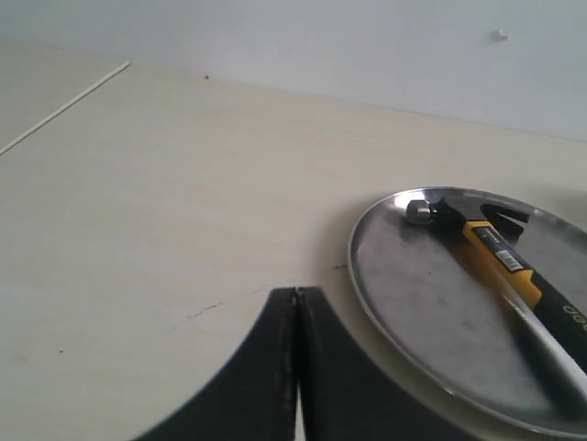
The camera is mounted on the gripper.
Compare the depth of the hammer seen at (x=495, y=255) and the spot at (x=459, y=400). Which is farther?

the hammer seen at (x=495, y=255)

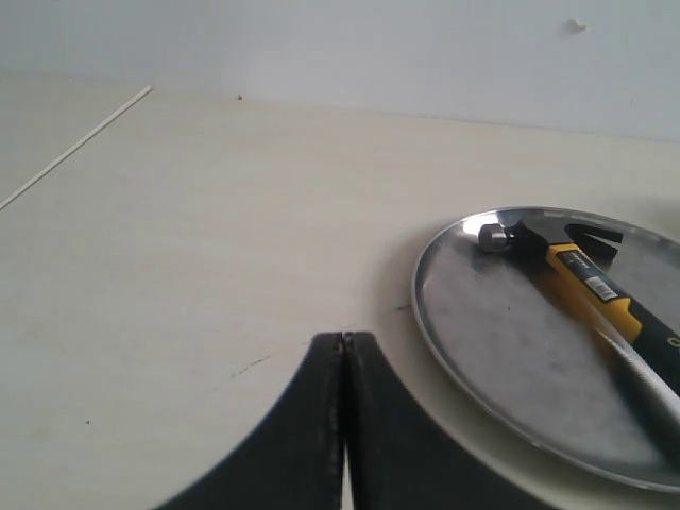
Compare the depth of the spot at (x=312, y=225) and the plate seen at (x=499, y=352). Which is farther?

the spot at (x=312, y=225)

